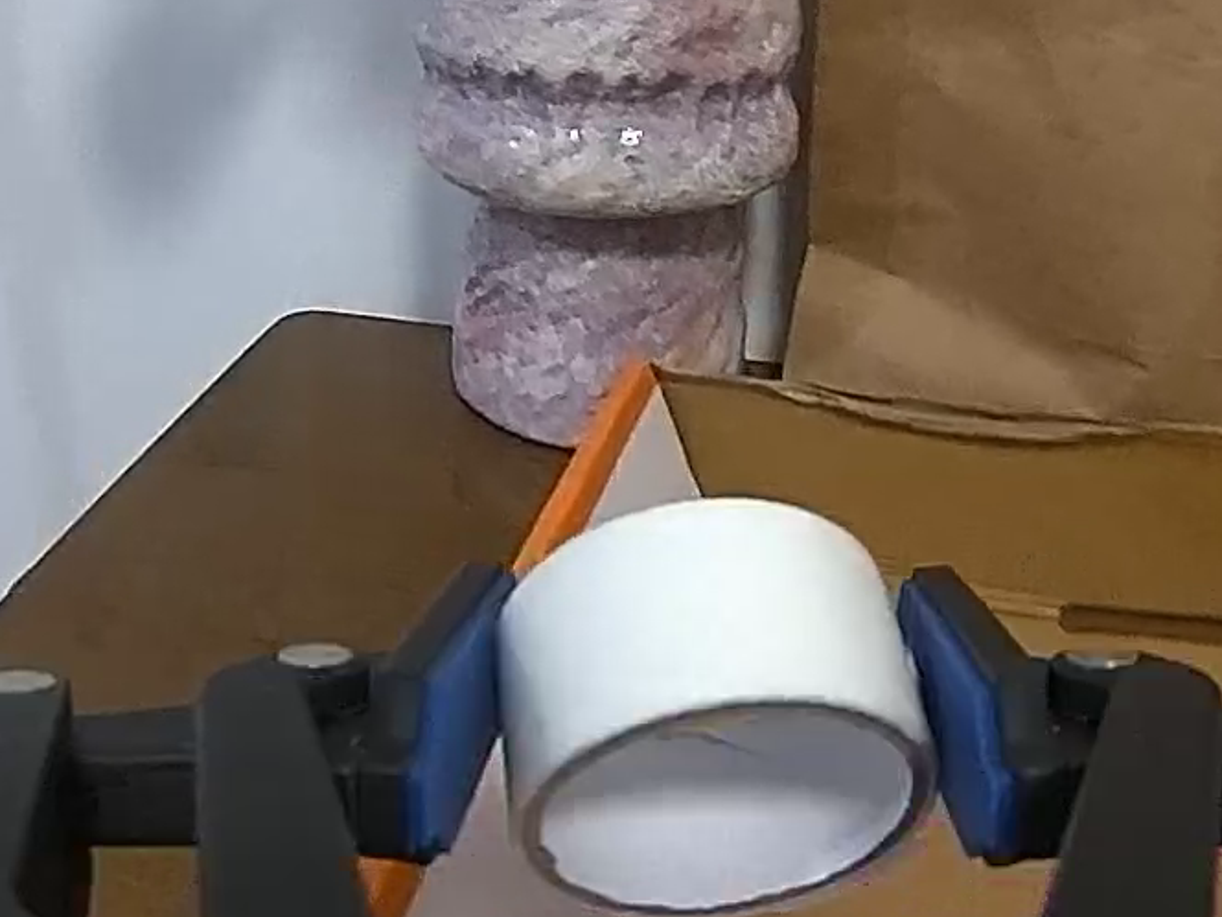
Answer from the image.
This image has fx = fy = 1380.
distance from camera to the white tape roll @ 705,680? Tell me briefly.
11.5 cm or so.
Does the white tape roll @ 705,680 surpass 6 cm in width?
No
